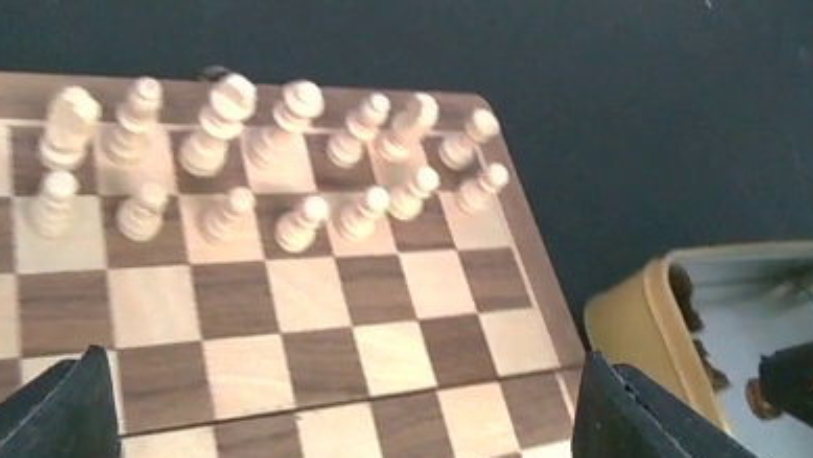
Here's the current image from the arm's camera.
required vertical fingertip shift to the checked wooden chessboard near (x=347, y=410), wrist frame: down 15.5 cm
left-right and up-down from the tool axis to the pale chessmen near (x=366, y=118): right 0.6 cm; down 7.3 cm
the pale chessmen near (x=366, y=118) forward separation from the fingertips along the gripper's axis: 23.6 cm
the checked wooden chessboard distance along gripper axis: 15.5 cm
